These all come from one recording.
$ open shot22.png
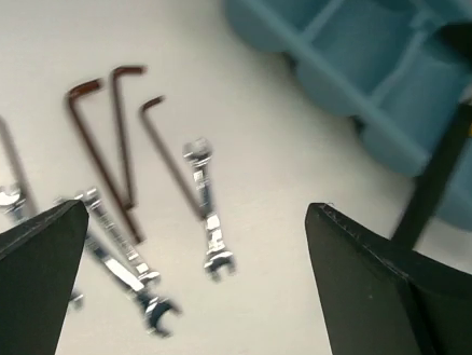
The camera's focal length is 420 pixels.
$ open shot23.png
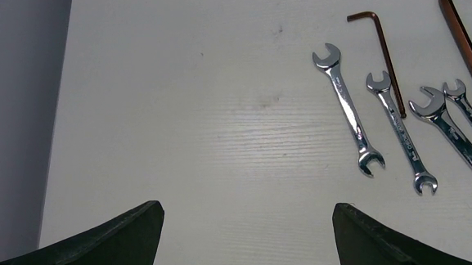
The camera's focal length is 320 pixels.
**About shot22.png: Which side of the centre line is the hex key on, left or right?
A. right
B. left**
B. left

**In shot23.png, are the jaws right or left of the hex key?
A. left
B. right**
A. left

